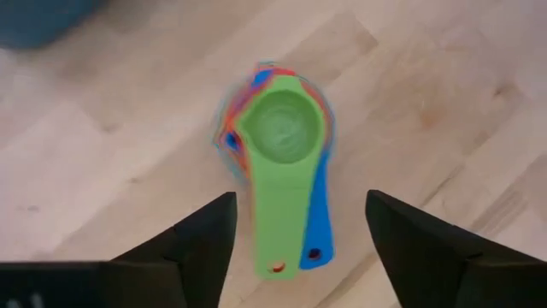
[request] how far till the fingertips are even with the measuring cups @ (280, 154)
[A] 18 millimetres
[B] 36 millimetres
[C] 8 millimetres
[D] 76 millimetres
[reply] [D]
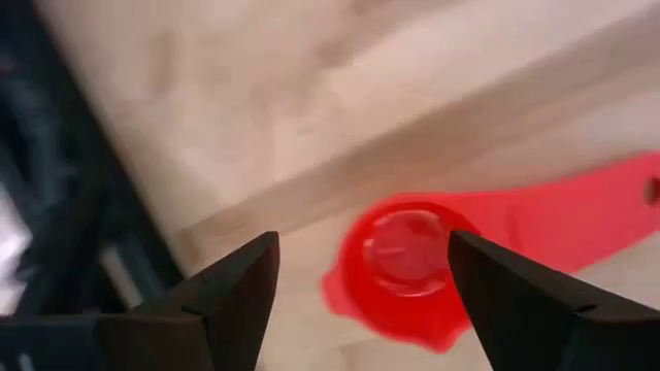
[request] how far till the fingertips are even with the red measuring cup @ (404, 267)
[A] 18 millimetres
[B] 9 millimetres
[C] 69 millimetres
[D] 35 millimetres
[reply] [D]
